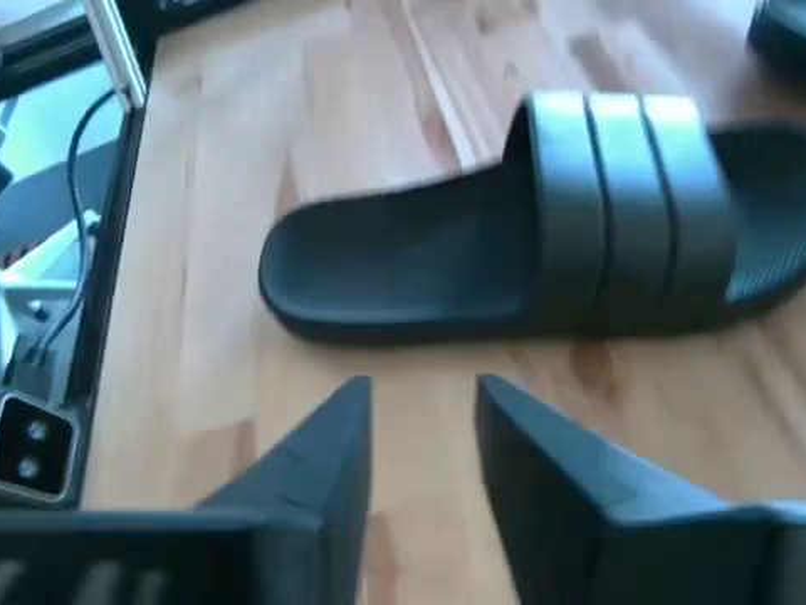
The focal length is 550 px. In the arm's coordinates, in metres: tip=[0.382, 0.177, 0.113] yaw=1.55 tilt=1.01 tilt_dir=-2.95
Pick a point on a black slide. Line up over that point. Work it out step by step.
Black slide: pixel (642, 227)
Where the gripper would land: (511, 532)
Offset right in the picture ≈ 0.065 m
Offset up in the picture ≈ 0.087 m
Picture right, in the arm's axes = (cos(yaw), sin(yaw)) = (cos(1.55), sin(1.55)) = (0.021, 1.000)
Picture up, in the arm's axes = (-sin(yaw), cos(yaw)) = (-1.000, 0.021)
Move = offset right × picture right + offset up × picture up = 0.065 × (0.021, 1.000) + 0.087 × (-1.000, 0.021) = (-0.086, 0.067) m
Goal = tip + move = (0.382, 0.177) + (-0.086, 0.067) = (0.296, 0.244) m
Distance to move = √((-0.086)² + 0.067²) = 0.109 m
Lined up before moving (within 0.02 m)? 0.109 ≥ 0.02, so no
